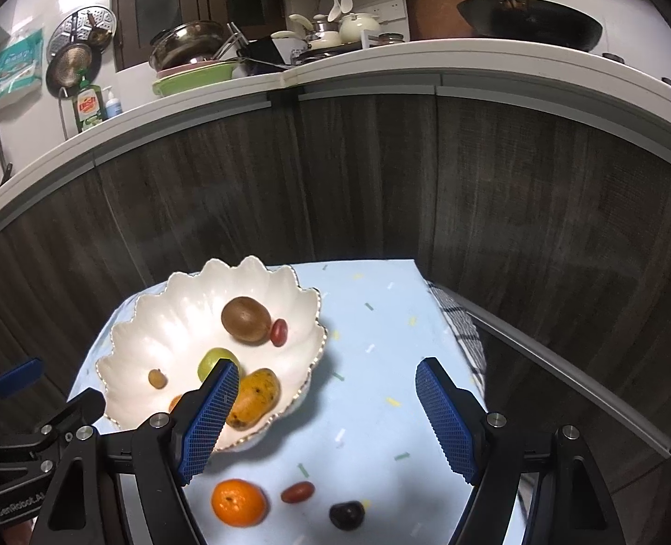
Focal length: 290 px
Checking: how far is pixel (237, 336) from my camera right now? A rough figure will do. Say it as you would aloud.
thirty-two centimetres
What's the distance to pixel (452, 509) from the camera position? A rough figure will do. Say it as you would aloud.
sixteen centimetres
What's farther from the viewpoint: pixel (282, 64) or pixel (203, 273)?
pixel (282, 64)
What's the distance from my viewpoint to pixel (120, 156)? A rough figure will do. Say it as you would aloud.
forty centimetres
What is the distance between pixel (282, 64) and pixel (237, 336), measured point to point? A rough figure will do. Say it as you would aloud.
one hundred four centimetres
